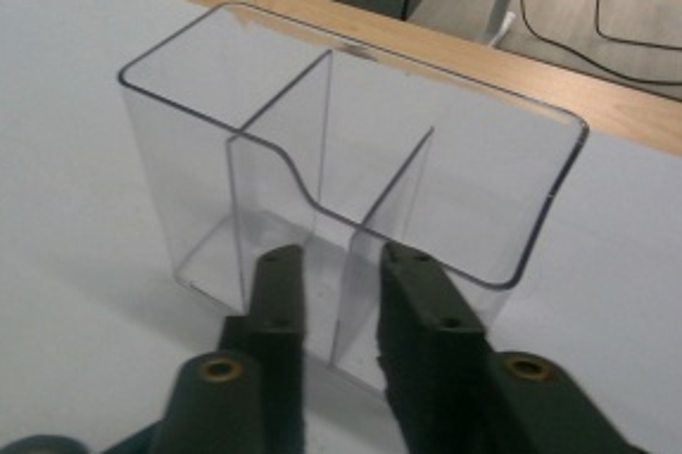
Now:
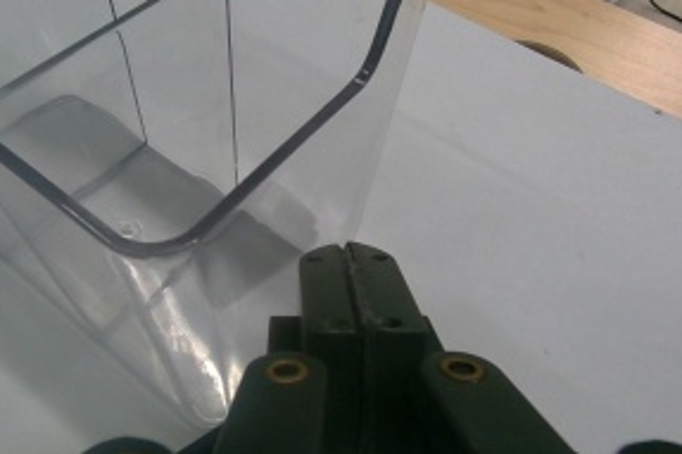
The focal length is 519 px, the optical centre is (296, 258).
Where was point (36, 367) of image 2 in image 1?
[46, 228]
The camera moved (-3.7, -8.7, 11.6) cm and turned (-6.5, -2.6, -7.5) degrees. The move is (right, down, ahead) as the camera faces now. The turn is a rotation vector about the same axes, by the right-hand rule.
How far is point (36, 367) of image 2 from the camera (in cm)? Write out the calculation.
Match in image 1: (46, 228)
Lens distortion: small
With the camera's turn undone = (46, 228) rotated by (6.5, 2.6, 7.5) degrees = (80, 139)
Disparity in y = 139 - 367 = -228 px
Pixels from centre = 139 - 258 = -119 px
Depth = (focal length * move down - pixels from centre * move ahead) / disparity = (519 * (-8.7) - (-119) * 11.6) / (-228) = (-4515.3 - (-1380.4)) / (-228) = -3134.9 / (-228) = 13.7 cm
